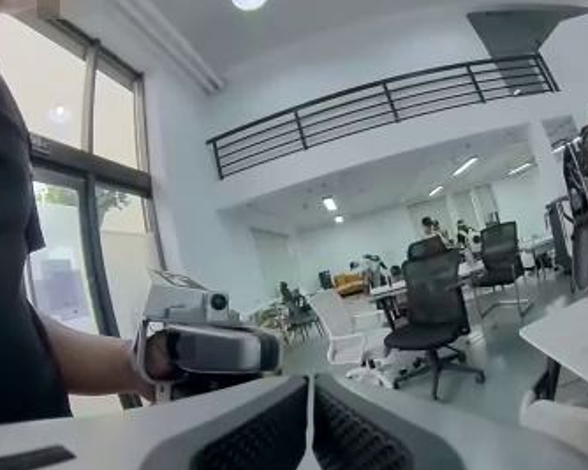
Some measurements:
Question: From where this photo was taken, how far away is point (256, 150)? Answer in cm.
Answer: about 447.7 centimeters

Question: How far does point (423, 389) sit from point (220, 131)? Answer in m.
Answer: about 4.852 meters

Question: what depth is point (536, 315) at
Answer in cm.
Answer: about 203.9 centimeters

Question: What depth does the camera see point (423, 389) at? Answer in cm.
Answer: about 164.2 centimeters

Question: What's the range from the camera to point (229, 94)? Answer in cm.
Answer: about 469.3 centimeters

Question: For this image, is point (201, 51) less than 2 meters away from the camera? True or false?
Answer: false

